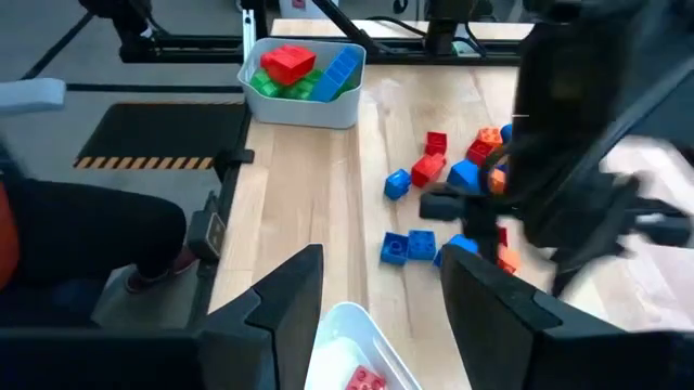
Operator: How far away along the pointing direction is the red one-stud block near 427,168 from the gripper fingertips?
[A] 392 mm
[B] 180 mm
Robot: A
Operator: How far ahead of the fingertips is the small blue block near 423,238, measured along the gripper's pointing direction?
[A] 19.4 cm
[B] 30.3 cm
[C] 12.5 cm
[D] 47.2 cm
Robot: B
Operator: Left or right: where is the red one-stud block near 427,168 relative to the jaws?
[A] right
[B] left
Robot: A
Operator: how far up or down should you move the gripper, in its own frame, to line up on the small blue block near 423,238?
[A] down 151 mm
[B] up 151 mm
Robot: A
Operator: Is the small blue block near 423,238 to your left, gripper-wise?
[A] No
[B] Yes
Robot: A
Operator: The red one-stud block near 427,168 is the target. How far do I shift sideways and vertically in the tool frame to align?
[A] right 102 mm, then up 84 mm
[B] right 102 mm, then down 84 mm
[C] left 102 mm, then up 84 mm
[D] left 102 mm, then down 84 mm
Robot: B
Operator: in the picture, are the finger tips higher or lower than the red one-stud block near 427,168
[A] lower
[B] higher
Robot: A
